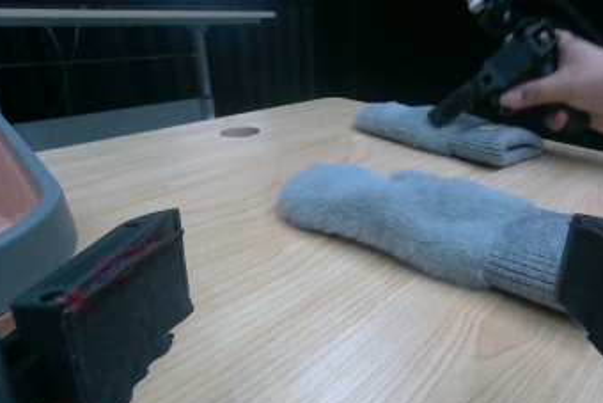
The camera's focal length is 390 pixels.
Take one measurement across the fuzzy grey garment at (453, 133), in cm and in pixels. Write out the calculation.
Actual size: about 21.1 cm
Edges: (358, 114), (540, 152)
Size in the image = sqrt((540 - 358)^2 + (152 - 114)^2) = 186 px
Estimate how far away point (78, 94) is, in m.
1.273
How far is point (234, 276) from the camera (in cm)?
21.8
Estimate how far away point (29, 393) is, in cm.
5.2
